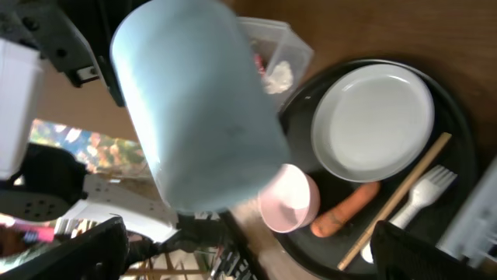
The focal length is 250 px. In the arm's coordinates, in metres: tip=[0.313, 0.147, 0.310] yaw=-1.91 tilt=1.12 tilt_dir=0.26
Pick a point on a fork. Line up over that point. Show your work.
Fork: at (433, 183)
Going straight down, the gripper lands at: (457, 244)
Offset right in the image: about -0.004 m
Offset up in the image: about 0.070 m
Image right, in the arm's axes = (cos(yaw), sin(yaw)) = (cos(-1.91), sin(-1.91)) = (-0.333, -0.943)
Image up, in the arm's axes = (-sin(yaw), cos(yaw)) = (0.943, -0.333)
Move = offset right * image right + offset up * image up = -0.004 * (-0.333, -0.943) + 0.070 * (0.943, -0.333) = (0.067, -0.020) m
Target = tip + move = (0.313, 0.147) + (0.067, -0.020) = (0.380, 0.127) m
Distance to move = sqrt(0.067^2 + (-0.020)^2) = 0.070 m
Lined up already (within 0.02 m)? 0.070 >= 0.02, so no
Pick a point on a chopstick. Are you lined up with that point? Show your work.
Chopstick: at (423, 163)
Going straight down, the gripper lands at: (457, 244)
Offset right in the image: about -0.010 m
Offset up in the image: about 0.097 m
Image right, in the arm's axes = (cos(yaw), sin(yaw)) = (cos(-1.91), sin(-1.91)) = (-0.333, -0.943)
Image up, in the arm's axes = (-sin(yaw), cos(yaw)) = (0.943, -0.333)
Move = offset right * image right + offset up * image up = -0.010 * (-0.333, -0.943) + 0.097 * (0.943, -0.333) = (0.095, -0.023) m
Target = tip + move = (0.313, 0.147) + (0.095, -0.023) = (0.408, 0.124) m
Distance to move = sqrt(0.095^2 + (-0.023)^2) = 0.098 m
Lined up (within 0.02 m)? 0.098 >= 0.02, so no
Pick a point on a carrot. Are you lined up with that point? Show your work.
Carrot: at (330, 222)
Going straight down, the gripper lands at: (457, 244)
Offset right in the image: about -0.145 m
Offset up in the image: about 0.033 m
Image right, in the arm's axes = (cos(yaw), sin(yaw)) = (cos(-1.91), sin(-1.91)) = (-0.333, -0.943)
Image up, in the arm's axes = (-sin(yaw), cos(yaw)) = (0.943, -0.333)
Move = offset right * image right + offset up * image up = -0.145 * (-0.333, -0.943) + 0.033 * (0.943, -0.333) = (0.079, 0.126) m
Target = tip + move = (0.313, 0.147) + (0.079, 0.126) = (0.392, 0.273) m
Distance to move = sqrt(0.079^2 + 0.126^2) = 0.149 m
Lined up (within 0.02 m)? 0.149 >= 0.02, so no
